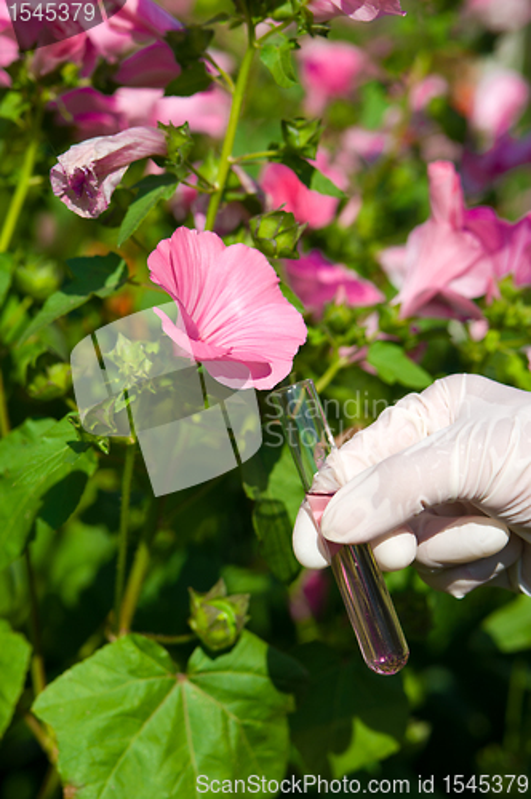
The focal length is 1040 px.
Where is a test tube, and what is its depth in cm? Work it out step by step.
Location: (347, 556)
Endpoints: (290, 387), (392, 671)
Size in the image = √((392 - 290)² + (671 - 387)²) = 302 px
True size ≈ 10.3 cm
Depth = focal length · true size / size in the image = 1040 · 10.3 / 302 = 35.5 cm
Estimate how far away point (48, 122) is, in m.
0.44
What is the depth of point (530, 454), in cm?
36.1
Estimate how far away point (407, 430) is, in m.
0.38
